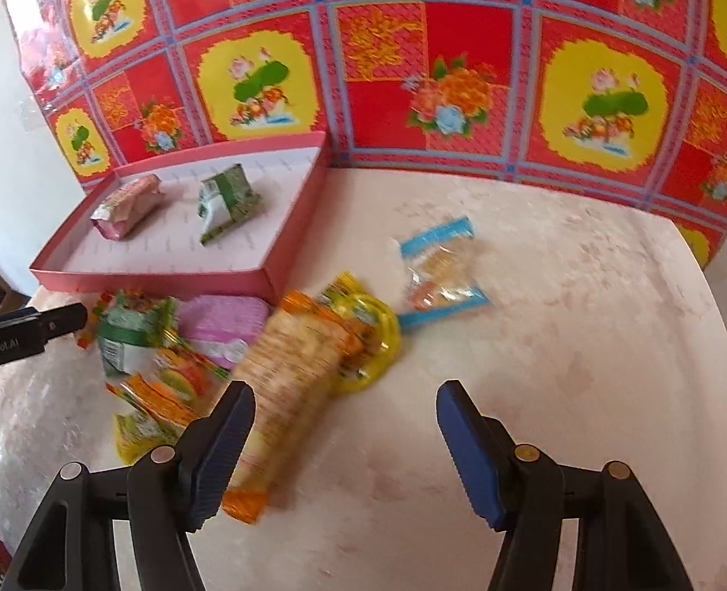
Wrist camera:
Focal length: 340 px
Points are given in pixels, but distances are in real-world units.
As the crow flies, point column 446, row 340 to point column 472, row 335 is 0.6in.
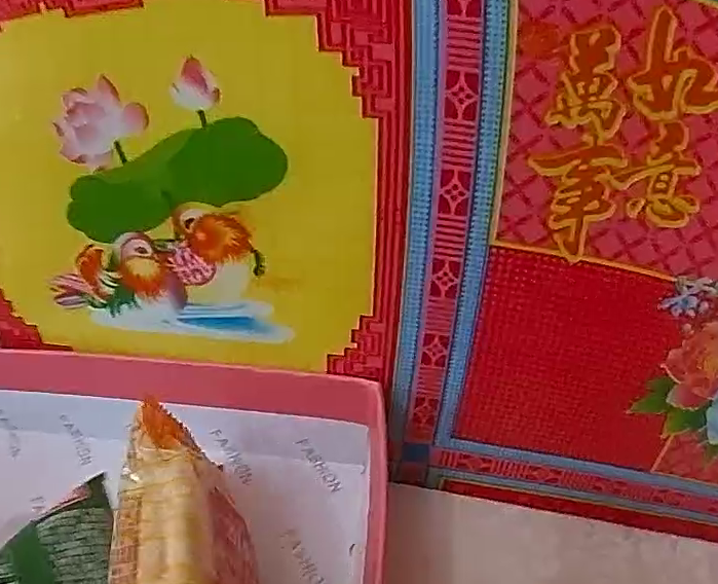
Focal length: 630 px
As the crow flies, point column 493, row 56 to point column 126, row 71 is 3.0in.
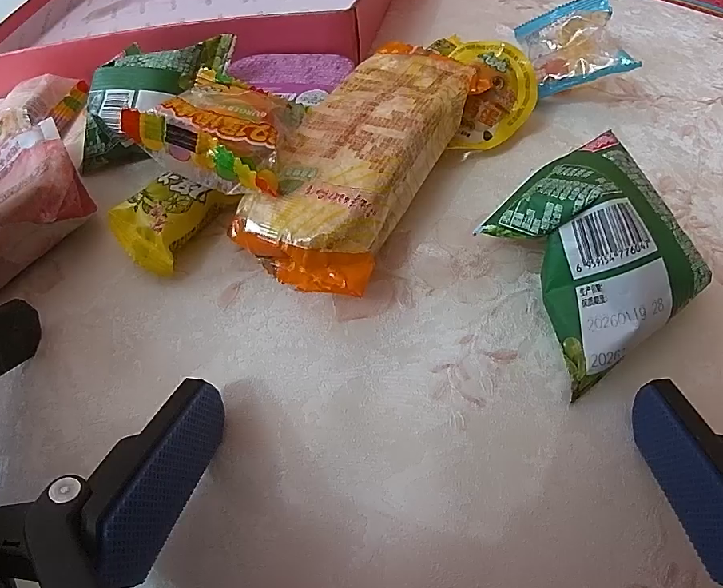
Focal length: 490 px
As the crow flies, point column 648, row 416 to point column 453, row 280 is 2.5in.
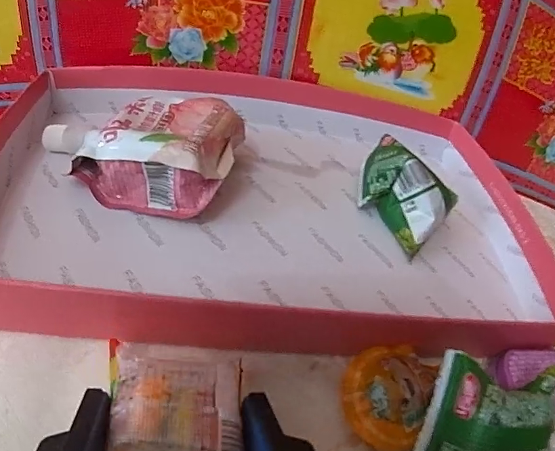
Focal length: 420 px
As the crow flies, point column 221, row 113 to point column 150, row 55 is 3.3in.
